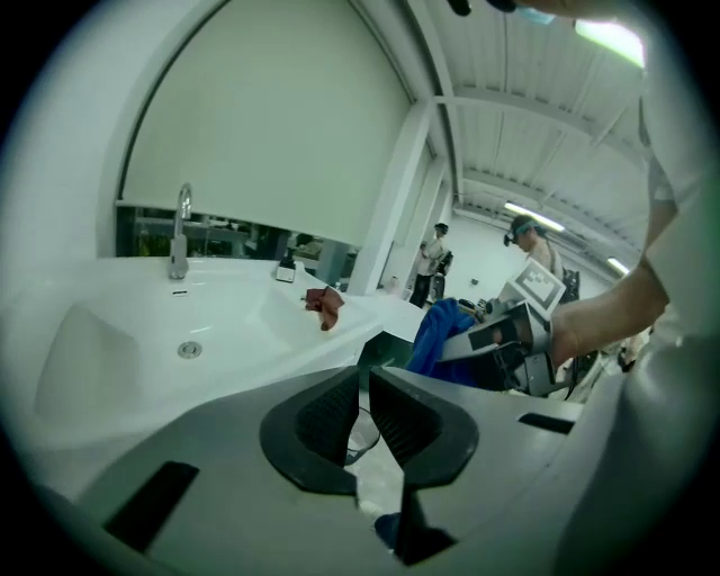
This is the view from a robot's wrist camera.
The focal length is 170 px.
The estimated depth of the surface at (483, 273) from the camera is 121 inches.
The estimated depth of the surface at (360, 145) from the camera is 36 inches.
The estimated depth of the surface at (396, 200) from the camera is 48 inches.
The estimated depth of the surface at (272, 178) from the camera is 26 inches.
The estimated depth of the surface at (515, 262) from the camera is 106 inches.
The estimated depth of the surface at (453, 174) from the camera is 85 inches.
